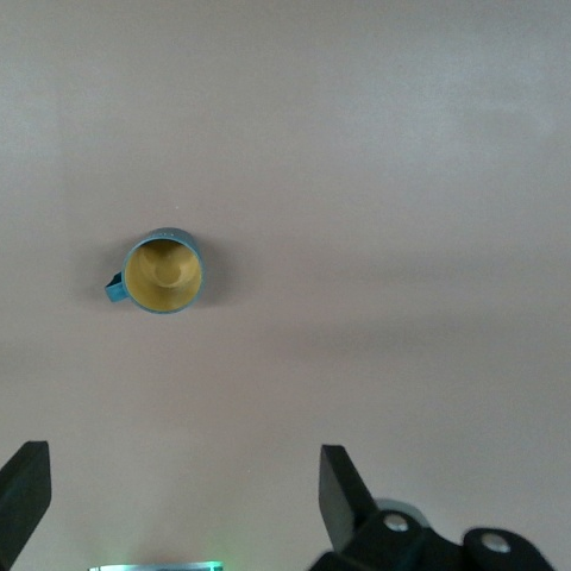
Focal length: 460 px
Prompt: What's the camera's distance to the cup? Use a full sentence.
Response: The picture puts the cup at a depth of 22.1 inches.

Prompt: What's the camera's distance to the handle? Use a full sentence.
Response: The picture puts the handle at a depth of 19.1 inches.

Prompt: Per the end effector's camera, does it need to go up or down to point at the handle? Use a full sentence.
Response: The gripper, to aim squarely at the handle, must move in the image up.

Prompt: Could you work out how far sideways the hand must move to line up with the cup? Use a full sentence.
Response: With respect to the gripper tips, the lateral displacement of the cup is 2.2 inches left.

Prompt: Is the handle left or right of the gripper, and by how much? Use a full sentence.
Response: The left/right displacement of the handle relative to the tool tip is 3.8 inches left.

